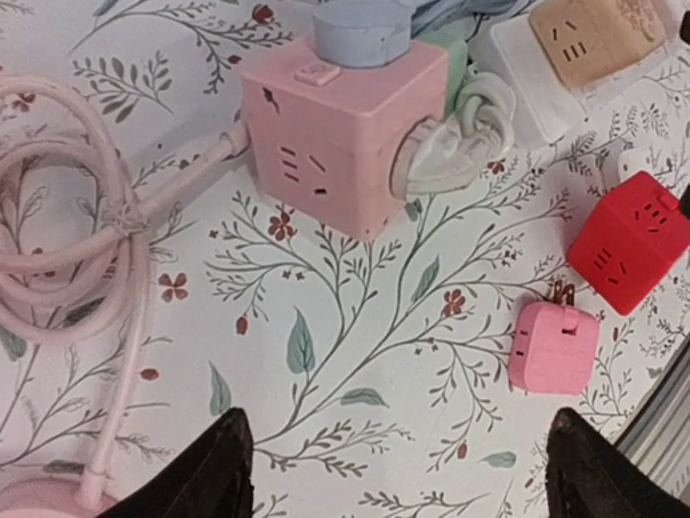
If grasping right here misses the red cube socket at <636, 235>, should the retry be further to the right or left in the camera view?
Right.
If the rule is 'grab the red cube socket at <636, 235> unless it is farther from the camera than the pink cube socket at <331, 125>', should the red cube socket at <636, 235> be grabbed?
No.
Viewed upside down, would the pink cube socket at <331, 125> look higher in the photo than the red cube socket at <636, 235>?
No.
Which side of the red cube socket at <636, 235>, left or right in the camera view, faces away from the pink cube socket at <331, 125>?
Right.
